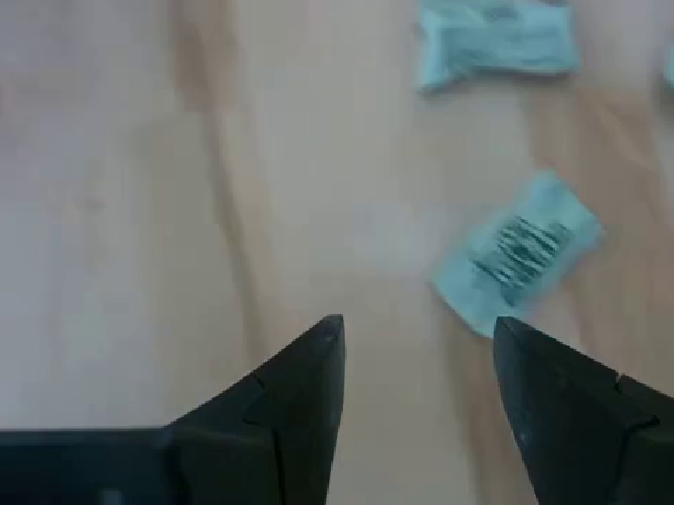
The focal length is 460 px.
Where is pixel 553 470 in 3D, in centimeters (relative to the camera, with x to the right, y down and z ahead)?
(3.7, 3.8, 7.4)

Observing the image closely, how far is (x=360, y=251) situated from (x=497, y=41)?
8.3 cm

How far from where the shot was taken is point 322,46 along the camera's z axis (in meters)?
0.154

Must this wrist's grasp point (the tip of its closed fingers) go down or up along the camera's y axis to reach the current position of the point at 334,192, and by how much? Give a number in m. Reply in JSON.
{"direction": "up", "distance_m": 0.039}

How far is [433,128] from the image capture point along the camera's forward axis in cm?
14.8

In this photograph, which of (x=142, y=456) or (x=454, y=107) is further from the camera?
(x=454, y=107)

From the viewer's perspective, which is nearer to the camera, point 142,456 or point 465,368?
point 142,456

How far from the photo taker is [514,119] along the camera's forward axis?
0.147 meters

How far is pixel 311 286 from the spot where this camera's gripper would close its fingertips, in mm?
45

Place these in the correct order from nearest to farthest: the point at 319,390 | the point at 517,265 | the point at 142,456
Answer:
the point at 142,456
the point at 319,390
the point at 517,265

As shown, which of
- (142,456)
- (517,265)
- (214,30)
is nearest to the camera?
(142,456)

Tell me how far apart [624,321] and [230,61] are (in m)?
0.153

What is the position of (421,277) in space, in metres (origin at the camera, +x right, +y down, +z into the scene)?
(0.027, 0.008, 0.141)

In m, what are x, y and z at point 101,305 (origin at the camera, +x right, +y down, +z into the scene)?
(-0.070, 0.016, 0.144)

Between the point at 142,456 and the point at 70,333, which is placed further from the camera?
the point at 70,333

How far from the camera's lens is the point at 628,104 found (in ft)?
0.481

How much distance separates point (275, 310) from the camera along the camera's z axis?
0.141m

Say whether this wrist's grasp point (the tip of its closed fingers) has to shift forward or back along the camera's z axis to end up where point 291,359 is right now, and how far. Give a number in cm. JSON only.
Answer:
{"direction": "back", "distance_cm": 2.6}

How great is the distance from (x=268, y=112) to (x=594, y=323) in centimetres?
12.5

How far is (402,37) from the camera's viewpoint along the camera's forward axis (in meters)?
0.154

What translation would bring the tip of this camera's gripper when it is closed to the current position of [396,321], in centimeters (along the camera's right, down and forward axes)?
(-0.2, 0.1, 3.1)

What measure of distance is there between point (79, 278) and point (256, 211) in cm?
5.7

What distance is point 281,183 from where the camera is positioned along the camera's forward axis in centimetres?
14.7

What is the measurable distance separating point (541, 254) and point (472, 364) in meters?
0.040

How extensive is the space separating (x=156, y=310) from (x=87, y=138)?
60 millimetres

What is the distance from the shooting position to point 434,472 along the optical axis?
5.19 inches

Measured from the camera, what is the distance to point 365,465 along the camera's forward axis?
5.24 inches
